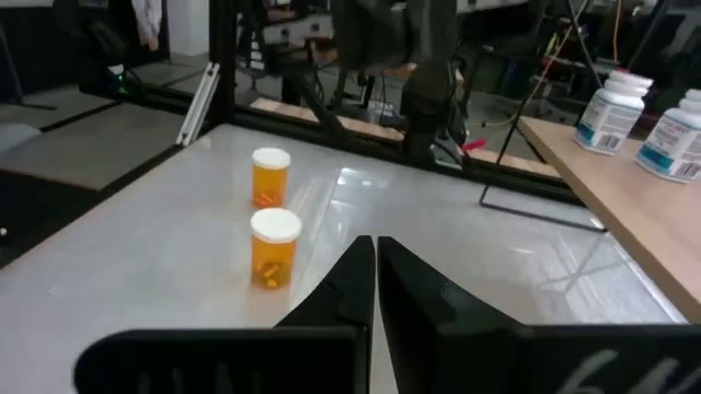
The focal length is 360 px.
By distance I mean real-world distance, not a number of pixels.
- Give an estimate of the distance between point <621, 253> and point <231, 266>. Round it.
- Roughly 54 centimetres
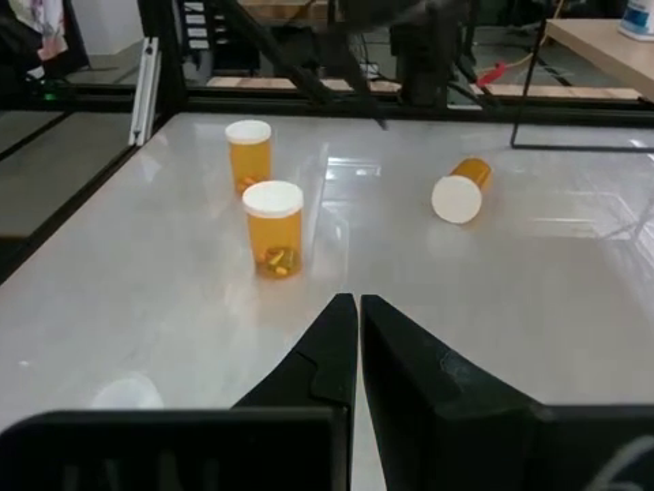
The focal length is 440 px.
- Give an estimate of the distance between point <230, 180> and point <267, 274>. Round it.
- Roughly 17 centimetres
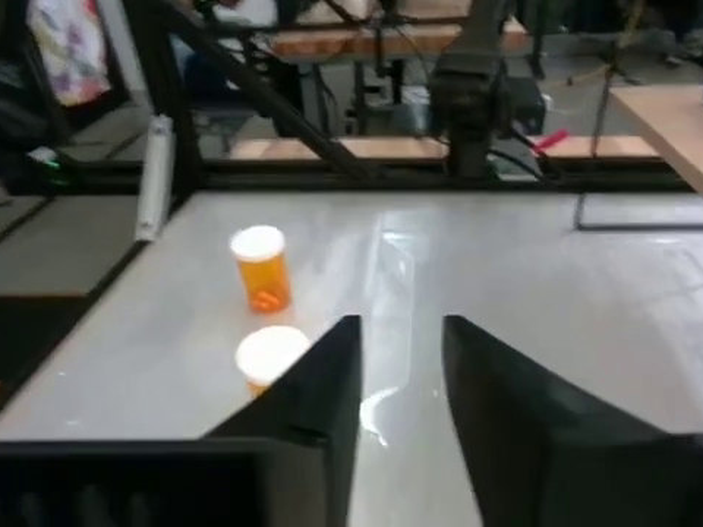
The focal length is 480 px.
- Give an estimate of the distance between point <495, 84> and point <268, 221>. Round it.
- Roughly 30 centimetres
